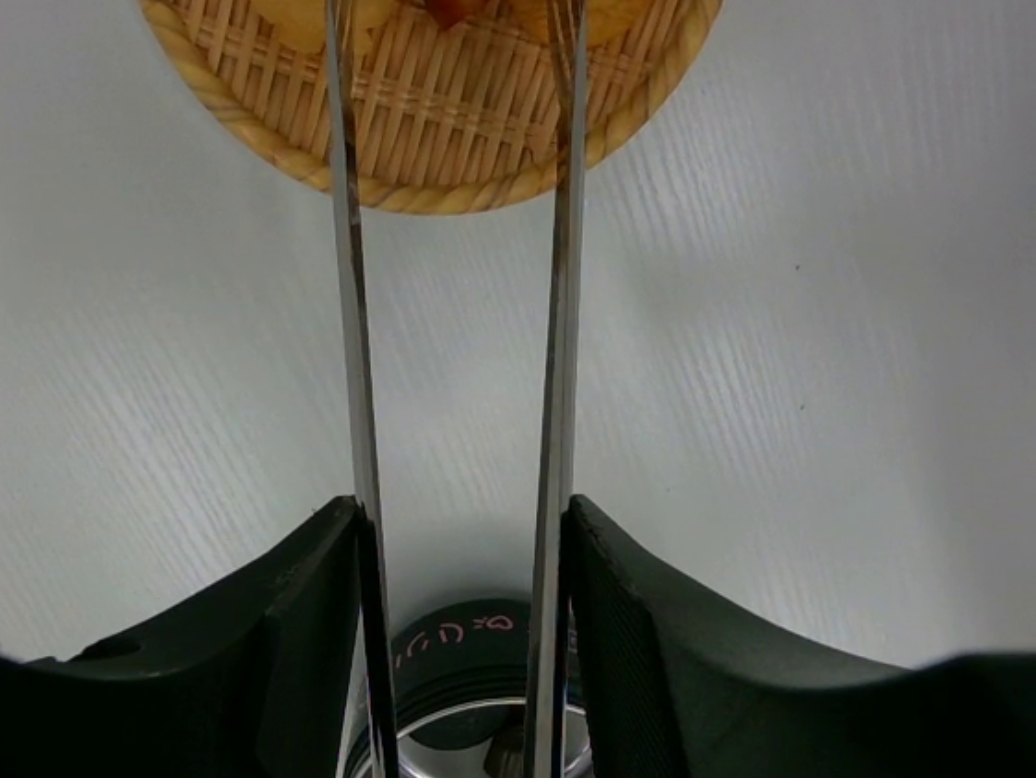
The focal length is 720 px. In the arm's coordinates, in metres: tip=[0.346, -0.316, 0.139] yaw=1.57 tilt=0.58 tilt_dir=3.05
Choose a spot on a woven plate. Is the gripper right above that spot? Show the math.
Woven plate: pixel (456, 106)
Where the gripper would land: (444, 377)
Gap right in the picture ≈ 0.005 m
Gap up in the picture ≈ 0.091 m
Picture right, in the arm's axes = (cos(yaw), sin(yaw)) = (cos(1.57), sin(1.57)) = (0.001, 1.000)
Picture up, in the arm's axes = (-sin(yaw), cos(yaw)) = (-1.000, 0.001)
Move = gap right × picture right + gap up × picture up = 0.005 × (0.001, 1.000) + 0.091 × (-1.000, 0.001) = (-0.091, 0.005) m
Target = tip + move = (0.346, -0.316) + (-0.091, 0.005) = (0.255, -0.311) m
Length of the move = √((-0.091)² + 0.005²) = 0.091 m
Lined up (within 0.02 m)? 0.091 ≥ 0.02, so no
